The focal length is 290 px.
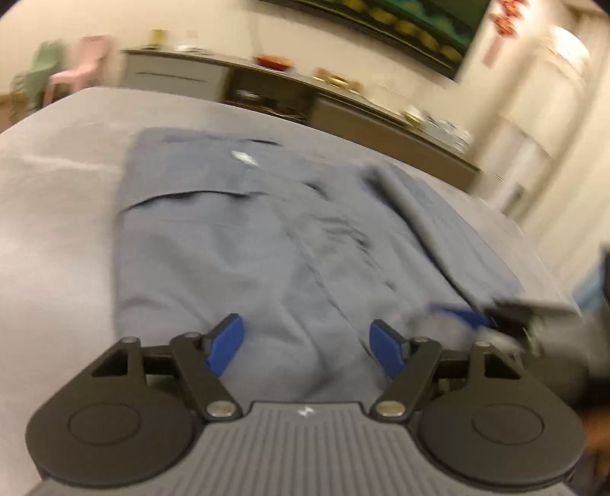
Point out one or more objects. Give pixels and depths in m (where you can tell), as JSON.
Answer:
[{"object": "grey-covered table", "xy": [50, 199]}, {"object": "blue-grey garment", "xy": [244, 244]}, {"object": "long low sideboard", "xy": [305, 99], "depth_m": 1.519}]

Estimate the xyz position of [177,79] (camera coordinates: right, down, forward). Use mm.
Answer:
(-689, -965, 1197)

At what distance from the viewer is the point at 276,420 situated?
58 millimetres

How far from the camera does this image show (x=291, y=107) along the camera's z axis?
5.094ft

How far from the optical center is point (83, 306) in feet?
0.51

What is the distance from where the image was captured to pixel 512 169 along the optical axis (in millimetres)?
1487

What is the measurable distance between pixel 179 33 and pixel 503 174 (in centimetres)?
231.8

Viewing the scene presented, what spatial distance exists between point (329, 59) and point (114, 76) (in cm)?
147.1

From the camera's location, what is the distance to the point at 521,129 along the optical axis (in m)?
1.34

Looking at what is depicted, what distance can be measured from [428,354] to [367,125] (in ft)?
5.21

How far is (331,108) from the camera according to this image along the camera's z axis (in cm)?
137.5

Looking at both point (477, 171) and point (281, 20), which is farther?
point (477, 171)

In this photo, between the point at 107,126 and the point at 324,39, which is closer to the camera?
the point at 107,126

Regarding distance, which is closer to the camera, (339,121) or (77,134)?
(77,134)

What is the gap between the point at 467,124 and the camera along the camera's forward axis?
171.6 cm

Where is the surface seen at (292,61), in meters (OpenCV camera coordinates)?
(-0.080, -1.218, 1.450)

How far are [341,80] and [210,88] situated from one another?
2.626 ft

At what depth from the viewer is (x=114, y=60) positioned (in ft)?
4.07
